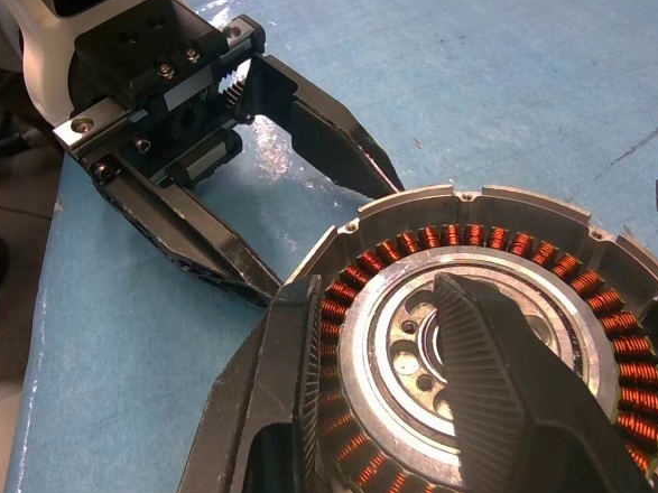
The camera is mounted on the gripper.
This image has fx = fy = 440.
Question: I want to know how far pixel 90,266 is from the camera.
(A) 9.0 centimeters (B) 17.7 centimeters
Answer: B

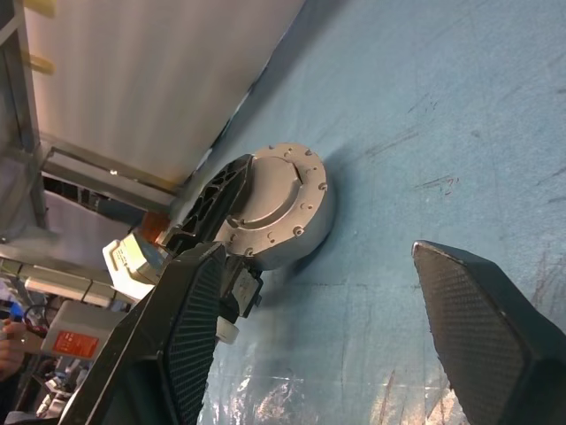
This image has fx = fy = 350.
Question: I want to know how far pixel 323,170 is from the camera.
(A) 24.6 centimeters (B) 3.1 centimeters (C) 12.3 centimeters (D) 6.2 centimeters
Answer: A

